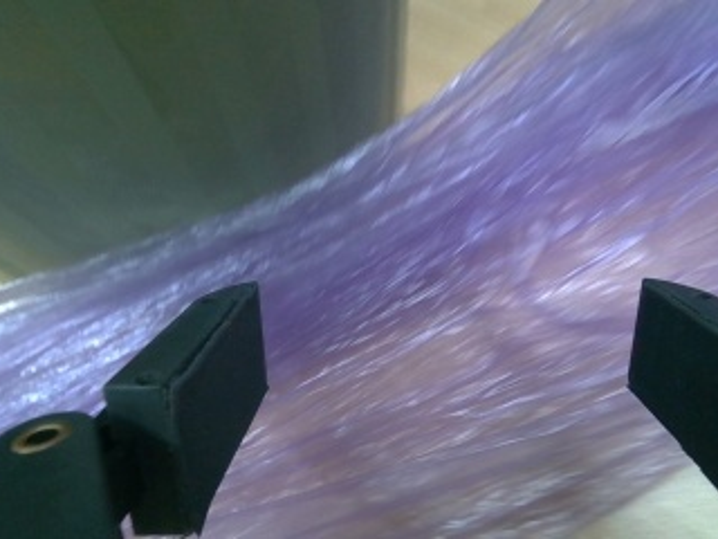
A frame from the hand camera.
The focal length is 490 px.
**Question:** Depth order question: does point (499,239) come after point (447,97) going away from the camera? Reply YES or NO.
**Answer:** NO

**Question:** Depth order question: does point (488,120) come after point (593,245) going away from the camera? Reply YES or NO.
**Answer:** YES

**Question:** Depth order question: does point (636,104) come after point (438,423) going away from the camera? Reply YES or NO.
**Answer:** YES

